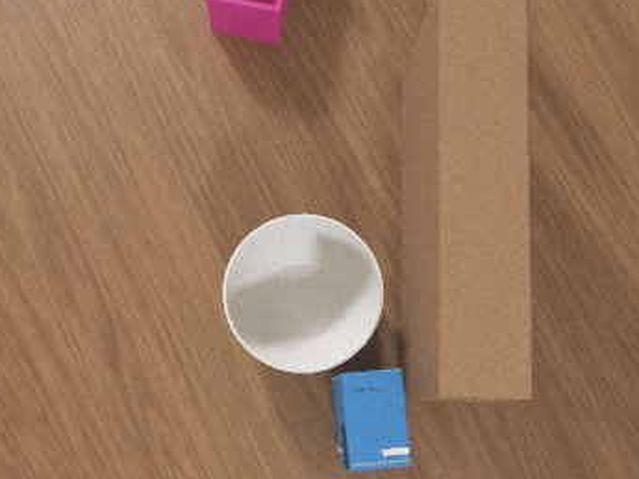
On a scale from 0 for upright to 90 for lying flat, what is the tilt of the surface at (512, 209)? 90 deg
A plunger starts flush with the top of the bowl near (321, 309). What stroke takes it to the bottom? 4.2cm
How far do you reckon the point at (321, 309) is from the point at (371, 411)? 10.0cm
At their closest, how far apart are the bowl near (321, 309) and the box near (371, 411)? 0.5cm
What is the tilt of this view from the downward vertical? 12 deg
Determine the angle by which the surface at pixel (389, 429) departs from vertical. 90 deg
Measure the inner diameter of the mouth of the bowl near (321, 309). 8.7cm
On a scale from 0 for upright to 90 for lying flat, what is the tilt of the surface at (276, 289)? 89 deg
